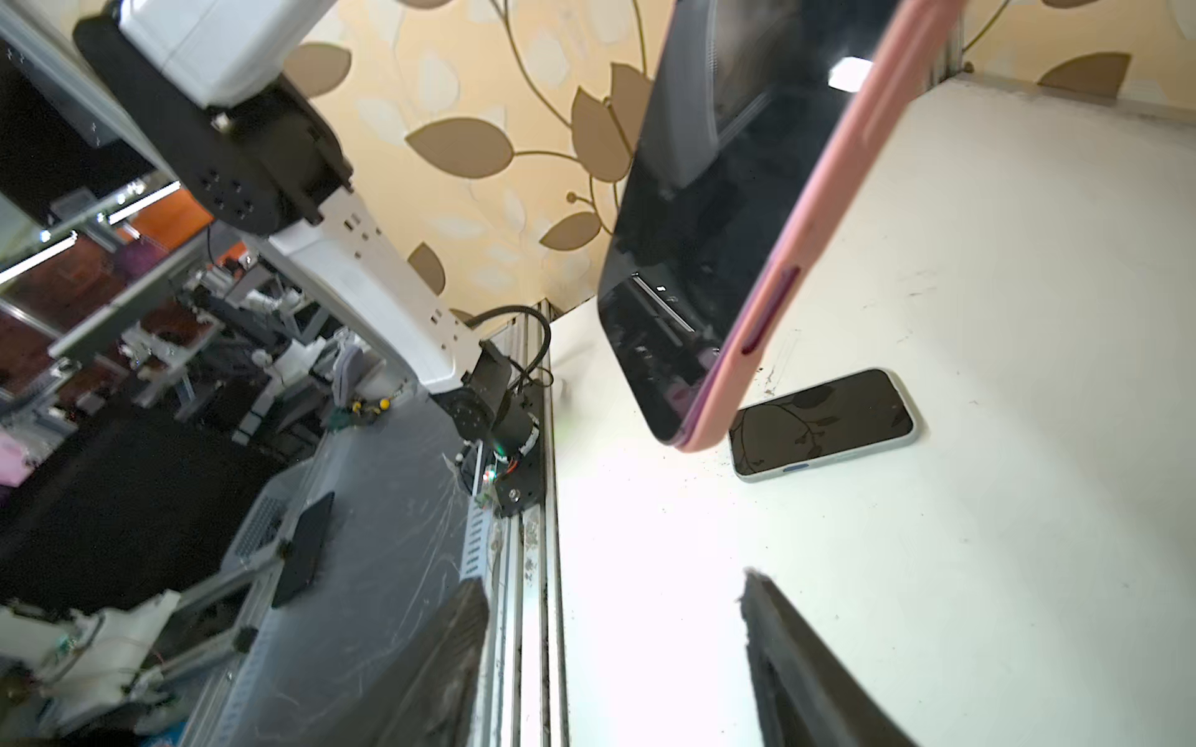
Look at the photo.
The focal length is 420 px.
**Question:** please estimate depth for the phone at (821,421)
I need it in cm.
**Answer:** ~37.0 centimetres

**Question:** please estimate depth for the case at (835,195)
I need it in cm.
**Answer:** ~7.9 centimetres

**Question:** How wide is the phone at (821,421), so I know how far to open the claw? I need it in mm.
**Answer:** ~67 millimetres

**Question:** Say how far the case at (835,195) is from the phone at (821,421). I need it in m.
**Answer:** ~0.334 metres

